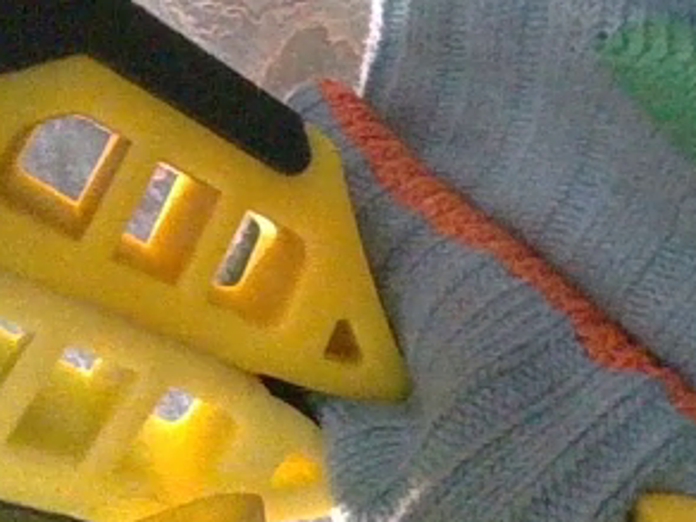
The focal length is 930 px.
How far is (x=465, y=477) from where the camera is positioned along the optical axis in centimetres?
9.2

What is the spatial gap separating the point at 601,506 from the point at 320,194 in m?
0.043

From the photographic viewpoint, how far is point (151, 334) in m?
0.093

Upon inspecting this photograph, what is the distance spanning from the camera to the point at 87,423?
97 mm

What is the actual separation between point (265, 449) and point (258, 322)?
15 millimetres

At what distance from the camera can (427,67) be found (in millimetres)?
112

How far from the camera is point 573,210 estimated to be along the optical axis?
0.100 metres

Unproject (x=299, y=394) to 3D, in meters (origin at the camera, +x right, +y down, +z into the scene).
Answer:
(-0.005, 0.015, 0.107)

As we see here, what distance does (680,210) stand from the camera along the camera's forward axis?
91 mm

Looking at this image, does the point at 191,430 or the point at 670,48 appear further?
the point at 191,430

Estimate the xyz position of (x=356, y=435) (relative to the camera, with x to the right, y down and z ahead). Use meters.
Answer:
(0.001, 0.019, 0.102)

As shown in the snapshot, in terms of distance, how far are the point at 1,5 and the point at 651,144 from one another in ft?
0.202

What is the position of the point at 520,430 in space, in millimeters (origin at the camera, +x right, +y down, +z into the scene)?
(17, 17, 93)

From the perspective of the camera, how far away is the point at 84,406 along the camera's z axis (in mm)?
99

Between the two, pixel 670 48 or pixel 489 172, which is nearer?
pixel 670 48

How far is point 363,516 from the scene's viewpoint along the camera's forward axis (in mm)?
98

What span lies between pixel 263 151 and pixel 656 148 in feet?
0.130

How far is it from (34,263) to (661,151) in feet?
0.198

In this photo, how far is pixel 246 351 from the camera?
10.0cm
